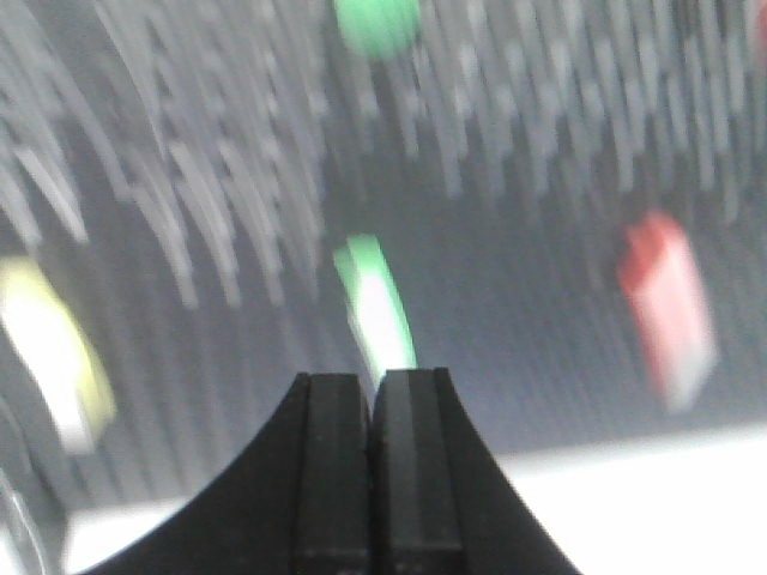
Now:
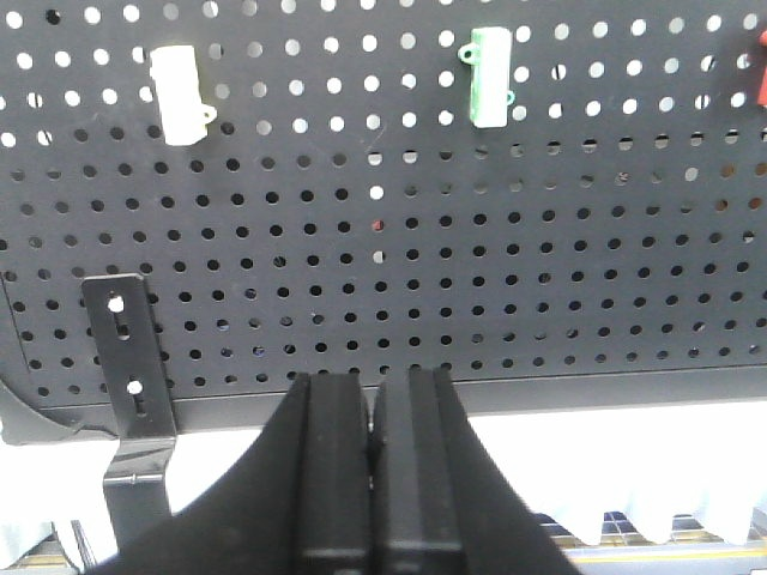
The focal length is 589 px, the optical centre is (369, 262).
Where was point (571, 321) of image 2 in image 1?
hidden
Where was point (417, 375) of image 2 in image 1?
on the gripper
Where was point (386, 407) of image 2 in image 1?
on the gripper
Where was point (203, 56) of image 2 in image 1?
[46, 265]
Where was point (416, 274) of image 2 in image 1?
hidden
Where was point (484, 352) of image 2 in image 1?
hidden
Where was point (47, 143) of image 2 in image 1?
out of view
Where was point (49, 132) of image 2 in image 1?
out of view
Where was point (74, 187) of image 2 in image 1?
out of view
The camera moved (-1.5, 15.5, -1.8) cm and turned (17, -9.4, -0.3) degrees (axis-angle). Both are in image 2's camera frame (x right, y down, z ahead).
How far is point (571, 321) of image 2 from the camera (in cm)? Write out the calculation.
In image 1: hidden, so can't triangulate
Estimated depth ≈ 29.8 cm
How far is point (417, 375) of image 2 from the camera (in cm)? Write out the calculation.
In image 1: it moves with the camera, so can't triangulate
Estimated depth ≈ 10.6 cm
